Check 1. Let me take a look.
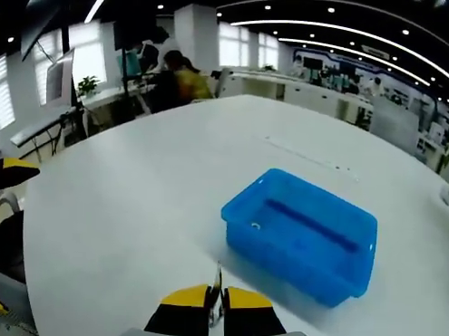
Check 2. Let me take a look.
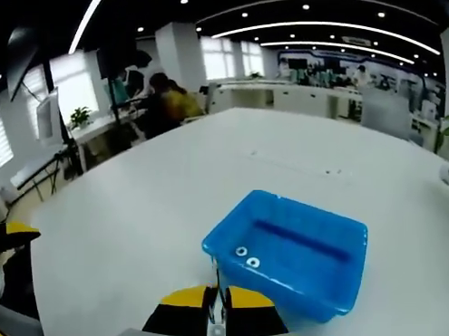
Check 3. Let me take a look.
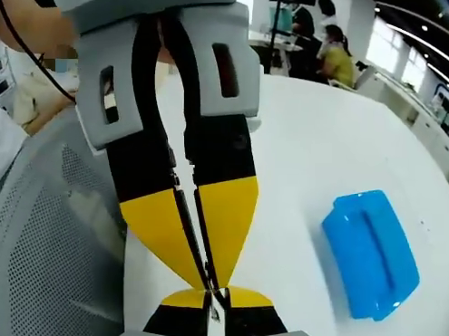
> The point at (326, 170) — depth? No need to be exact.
around 324 mm
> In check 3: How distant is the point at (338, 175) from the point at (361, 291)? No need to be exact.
around 223 mm
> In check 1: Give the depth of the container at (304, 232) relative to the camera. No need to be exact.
around 230 mm
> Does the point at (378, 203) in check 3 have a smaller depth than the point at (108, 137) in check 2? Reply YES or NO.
YES
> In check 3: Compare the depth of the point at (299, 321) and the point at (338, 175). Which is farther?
the point at (338, 175)
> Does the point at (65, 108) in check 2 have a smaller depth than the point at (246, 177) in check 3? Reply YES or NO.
NO
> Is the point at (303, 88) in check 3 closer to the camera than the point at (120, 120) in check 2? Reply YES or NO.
YES
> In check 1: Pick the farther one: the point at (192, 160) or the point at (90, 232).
the point at (192, 160)
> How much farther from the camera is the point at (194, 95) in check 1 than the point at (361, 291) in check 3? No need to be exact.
1726 mm
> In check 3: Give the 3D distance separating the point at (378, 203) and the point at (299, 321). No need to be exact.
around 217 mm
